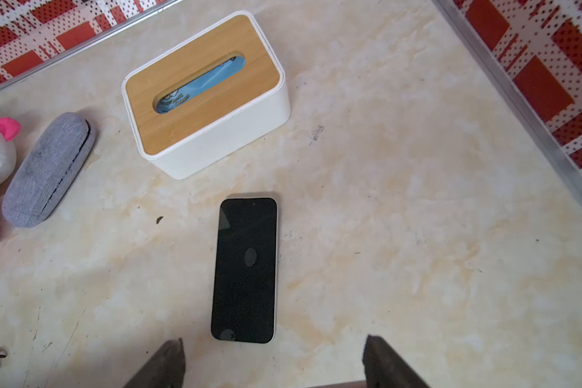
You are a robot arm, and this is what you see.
(1) Check whether the phone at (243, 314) sits less than 20 inches away from the jaw tips.
Solution: yes
(2) What distance along the pointing axis separates the jaws from the grey oval case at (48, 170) in inches? Answer in a sentence.
Solution: The fingertips would draw even with the grey oval case after a forward move of 10.4 inches.
(3) From the wrist camera view, is the grey oval case on the gripper's left side?
Solution: yes
